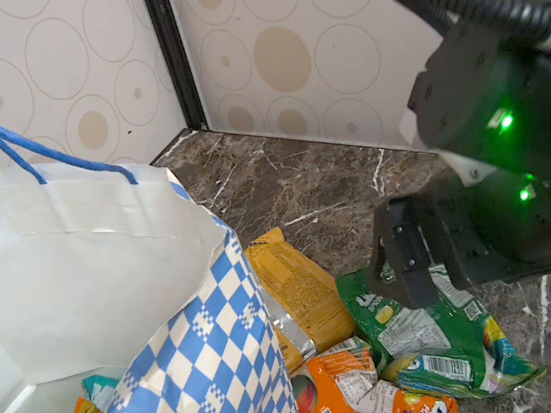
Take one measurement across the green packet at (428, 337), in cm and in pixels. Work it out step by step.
True size ≈ 10.4 cm
Edges: (384, 379), (473, 295)
Size in the image = √((473 − 384)² + (379 − 295)²) = 122 px
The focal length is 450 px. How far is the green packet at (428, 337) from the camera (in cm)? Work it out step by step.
Distance = focal length × true size ÷ size in the image = 450 × 10.4 ÷ 122 = 38.4 cm
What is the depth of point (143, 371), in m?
0.18
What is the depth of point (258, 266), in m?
0.51
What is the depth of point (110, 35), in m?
0.73
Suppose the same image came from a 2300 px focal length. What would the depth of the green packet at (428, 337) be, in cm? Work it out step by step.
Distance = focal length × true size ÷ size in the image = 2300 × 10.4 ÷ 122 = 196.1 cm
